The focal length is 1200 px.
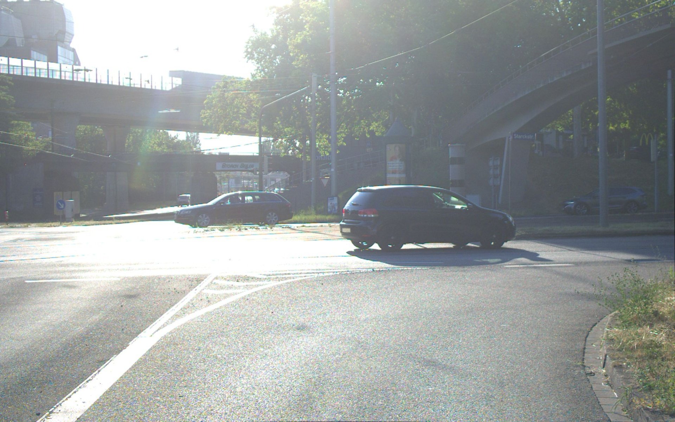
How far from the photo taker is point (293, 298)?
1626cm

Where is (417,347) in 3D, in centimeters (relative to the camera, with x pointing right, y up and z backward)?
(79, -134, -1155)

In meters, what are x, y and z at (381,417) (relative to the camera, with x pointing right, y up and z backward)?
(0.31, -1.40, -8.04)

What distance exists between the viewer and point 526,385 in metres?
9.36

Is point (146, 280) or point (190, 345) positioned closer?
point (190, 345)

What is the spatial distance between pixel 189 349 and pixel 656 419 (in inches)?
193

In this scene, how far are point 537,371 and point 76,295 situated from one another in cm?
881

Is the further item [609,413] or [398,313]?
[398,313]

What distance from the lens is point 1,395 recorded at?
28.8 ft

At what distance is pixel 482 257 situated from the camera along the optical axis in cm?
2502

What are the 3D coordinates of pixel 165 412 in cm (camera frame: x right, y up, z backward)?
(-115, -138, -812)

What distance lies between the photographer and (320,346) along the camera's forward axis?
37.7ft

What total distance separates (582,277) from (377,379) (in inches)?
430

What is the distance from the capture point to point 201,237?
3393cm

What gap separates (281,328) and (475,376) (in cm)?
347

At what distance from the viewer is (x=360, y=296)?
16597 mm

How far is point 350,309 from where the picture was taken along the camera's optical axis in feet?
48.8

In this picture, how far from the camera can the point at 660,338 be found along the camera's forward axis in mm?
10972

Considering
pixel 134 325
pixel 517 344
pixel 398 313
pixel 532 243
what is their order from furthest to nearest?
1. pixel 532 243
2. pixel 398 313
3. pixel 134 325
4. pixel 517 344

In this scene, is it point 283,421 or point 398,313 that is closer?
point 283,421

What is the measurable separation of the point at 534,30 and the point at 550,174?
10.1 metres

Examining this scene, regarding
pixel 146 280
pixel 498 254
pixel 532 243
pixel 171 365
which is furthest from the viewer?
pixel 532 243

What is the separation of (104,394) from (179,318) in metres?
5.10
